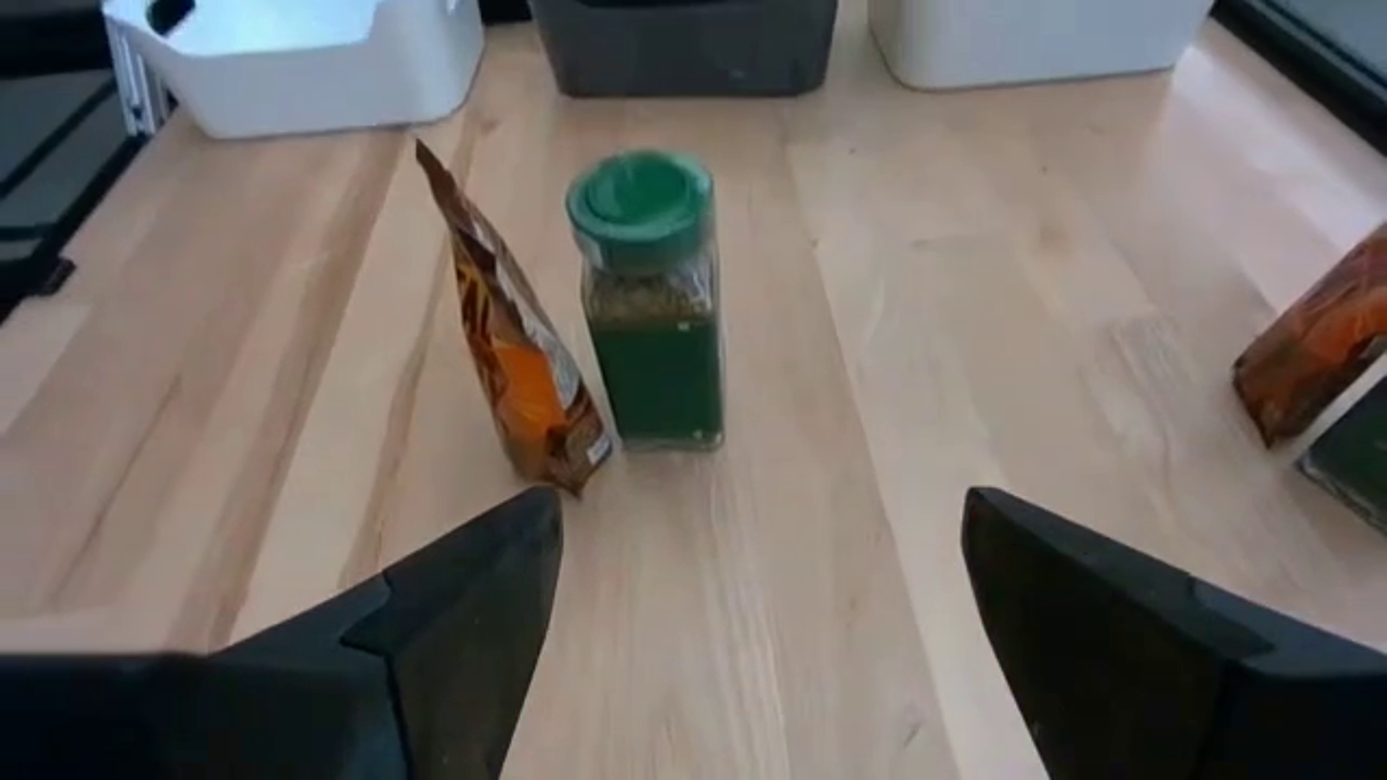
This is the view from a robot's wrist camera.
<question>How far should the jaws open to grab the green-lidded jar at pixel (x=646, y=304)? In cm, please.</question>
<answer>4.2 centimeters</answer>
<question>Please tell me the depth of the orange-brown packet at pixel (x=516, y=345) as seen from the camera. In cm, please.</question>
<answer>20.7 centimeters</answer>
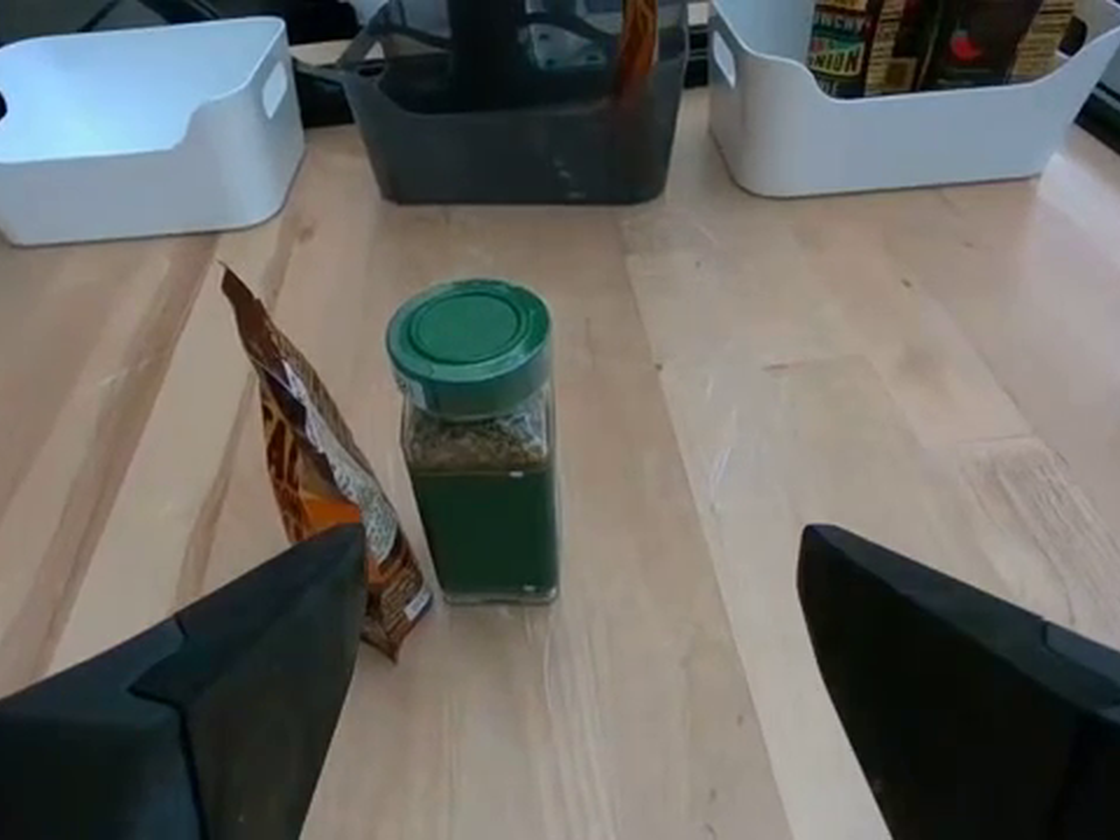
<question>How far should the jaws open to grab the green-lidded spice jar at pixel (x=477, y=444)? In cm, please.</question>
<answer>4.2 centimeters</answer>
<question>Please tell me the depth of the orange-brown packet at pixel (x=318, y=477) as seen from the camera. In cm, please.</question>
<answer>18.9 centimeters</answer>
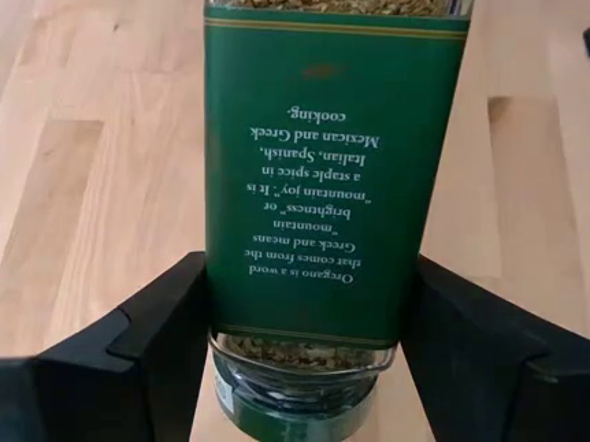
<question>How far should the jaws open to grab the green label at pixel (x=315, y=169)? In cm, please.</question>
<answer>3.9 centimeters</answer>
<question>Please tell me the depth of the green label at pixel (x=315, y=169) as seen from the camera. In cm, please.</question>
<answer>7.4 centimeters</answer>
